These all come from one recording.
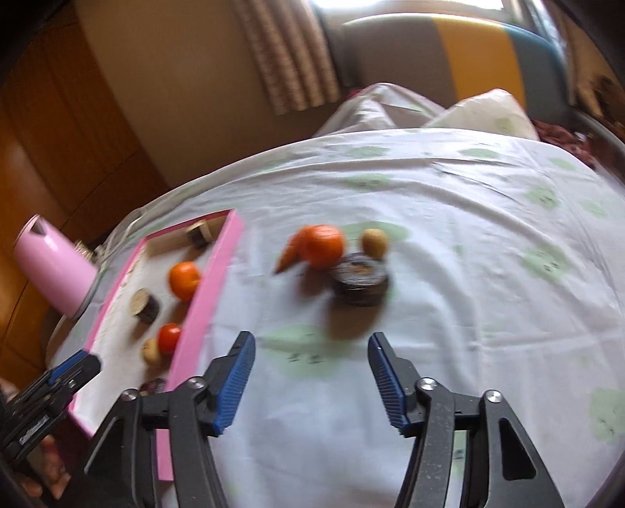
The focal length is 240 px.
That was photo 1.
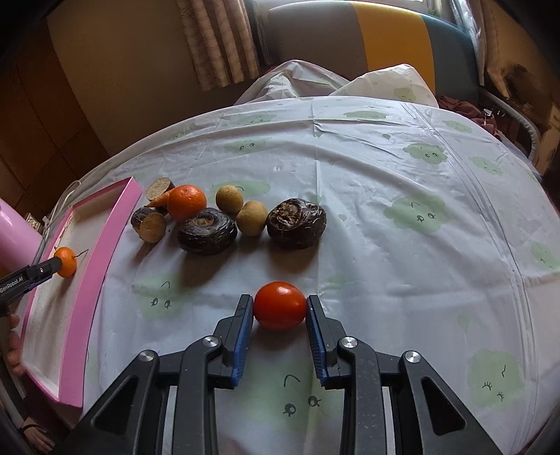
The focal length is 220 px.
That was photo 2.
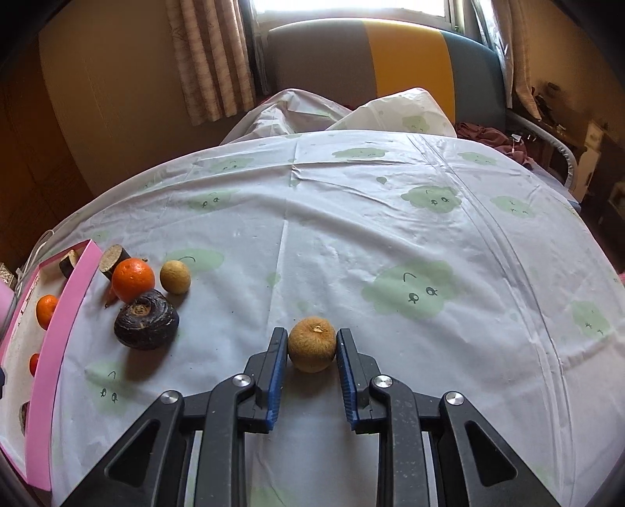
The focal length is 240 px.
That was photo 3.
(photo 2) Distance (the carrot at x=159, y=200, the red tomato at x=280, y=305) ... 17 cm
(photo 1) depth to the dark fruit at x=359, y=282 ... 16 cm
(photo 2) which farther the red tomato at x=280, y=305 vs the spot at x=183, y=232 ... The spot at x=183, y=232
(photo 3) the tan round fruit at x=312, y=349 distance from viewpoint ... 11 cm
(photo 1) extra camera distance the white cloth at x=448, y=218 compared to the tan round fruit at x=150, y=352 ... 3 cm
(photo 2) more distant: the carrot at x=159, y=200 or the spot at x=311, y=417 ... The carrot at x=159, y=200
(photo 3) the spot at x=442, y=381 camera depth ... 10 cm
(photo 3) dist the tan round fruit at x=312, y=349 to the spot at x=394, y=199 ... 16 cm
